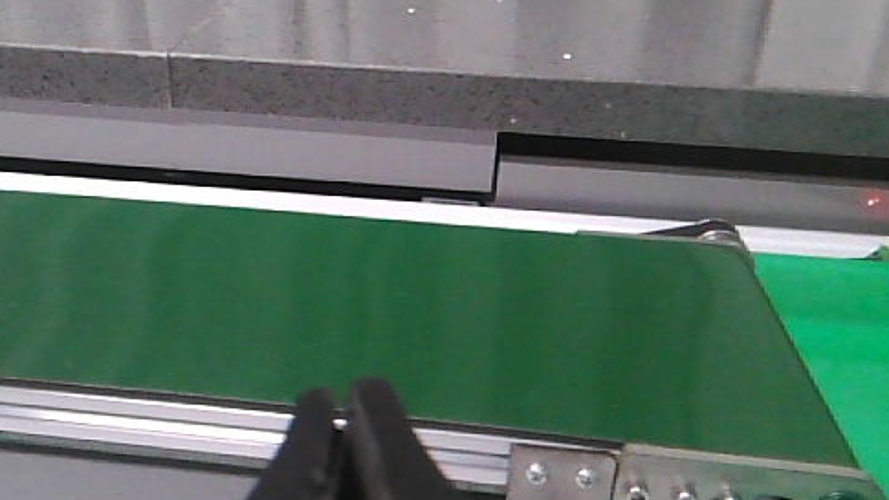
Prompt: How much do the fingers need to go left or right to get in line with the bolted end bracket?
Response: right: 68 millimetres

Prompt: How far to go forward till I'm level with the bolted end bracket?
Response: 150 millimetres

